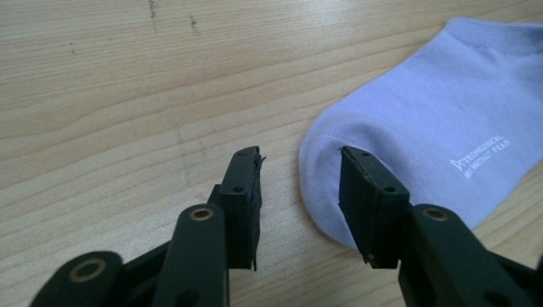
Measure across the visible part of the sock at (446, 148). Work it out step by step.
Physical span ≈ 8.4 cm
Edges: (391, 70), (491, 211)
Apparent span = √((491 − 391)² + (211 − 70)²) = 173 px
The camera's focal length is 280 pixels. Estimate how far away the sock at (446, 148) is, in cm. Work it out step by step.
Depth = focal length × physical span / apparent span = 280 × 8.4 / 173 = 13.6 cm
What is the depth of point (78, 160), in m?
0.12
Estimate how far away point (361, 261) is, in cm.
11.3
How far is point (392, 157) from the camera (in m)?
0.11
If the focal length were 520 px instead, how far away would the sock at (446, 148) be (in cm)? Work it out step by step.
Depth = focal length × physical span / apparent span = 520 × 8.4 / 173 = 25.2 cm
